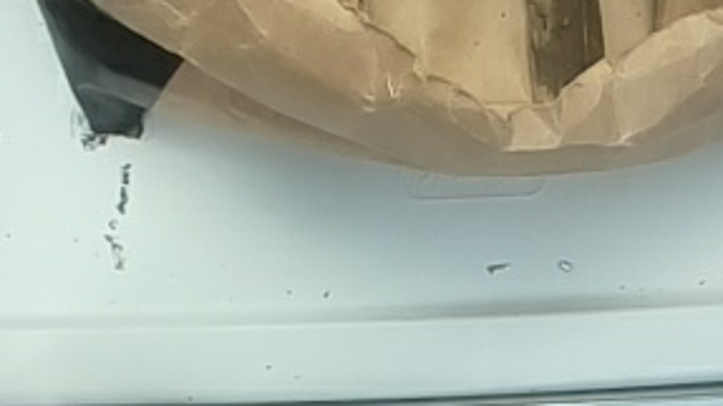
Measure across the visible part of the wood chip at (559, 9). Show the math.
Physical size ~ 2.3 cm
Endpoints: (527, 13), (597, 5)
Size in the image = sqrt((597 - 527)**2 + (13 - 5)**2) = 70 px
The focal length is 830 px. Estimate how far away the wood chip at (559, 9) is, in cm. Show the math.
Depth = focal length * physical size / size in the image = 830 * 2.3 / 70 = 27.3 cm
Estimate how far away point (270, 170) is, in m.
0.283
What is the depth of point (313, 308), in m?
0.280
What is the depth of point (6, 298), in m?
0.282
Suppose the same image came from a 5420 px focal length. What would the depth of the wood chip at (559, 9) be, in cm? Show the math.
Depth = focal length * physical size / size in the image = 5420 * 2.3 / 70 = 178.1 cm
